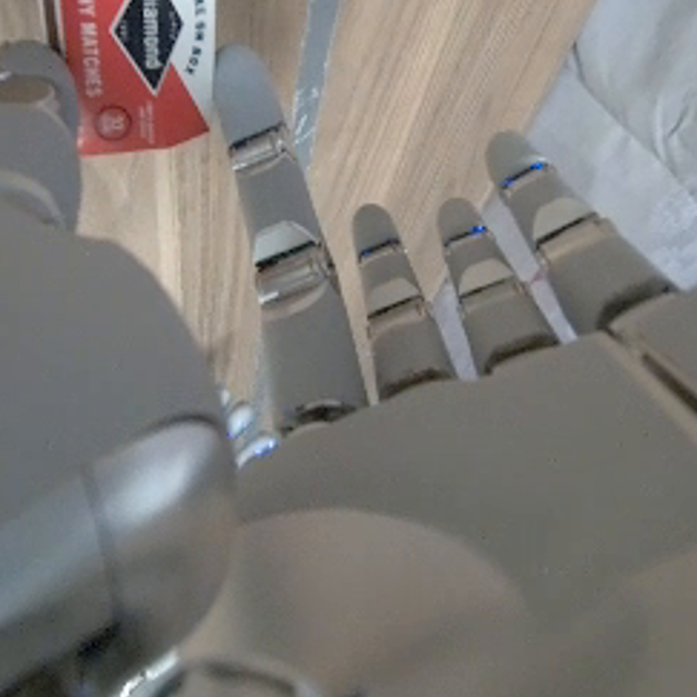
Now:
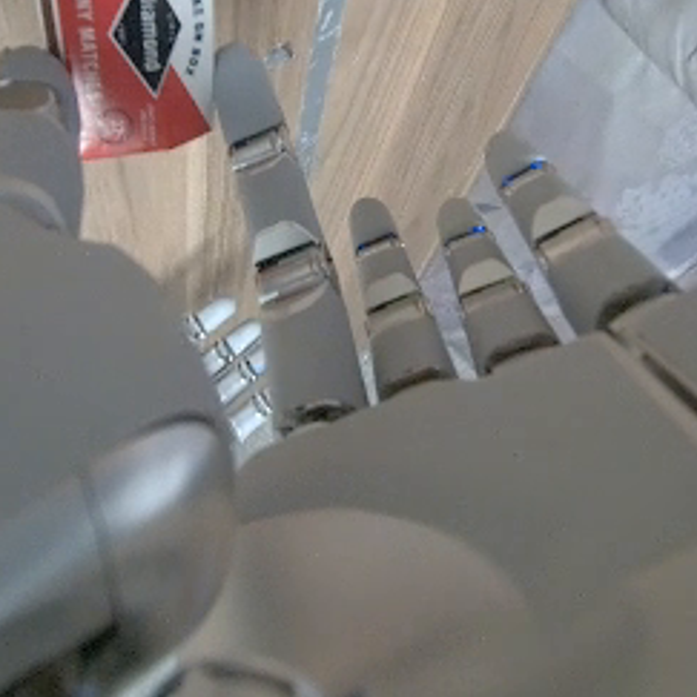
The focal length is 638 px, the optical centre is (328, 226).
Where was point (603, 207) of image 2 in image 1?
hidden
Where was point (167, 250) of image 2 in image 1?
hidden
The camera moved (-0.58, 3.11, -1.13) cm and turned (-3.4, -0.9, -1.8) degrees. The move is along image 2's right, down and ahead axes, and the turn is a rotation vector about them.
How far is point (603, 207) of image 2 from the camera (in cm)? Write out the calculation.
In image 1: hidden, so can't triangulate
Depth by eye ≈ 54.9 cm
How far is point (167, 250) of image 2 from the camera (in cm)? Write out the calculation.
In image 1: hidden, so can't triangulate
Depth by eye ≈ 40.0 cm
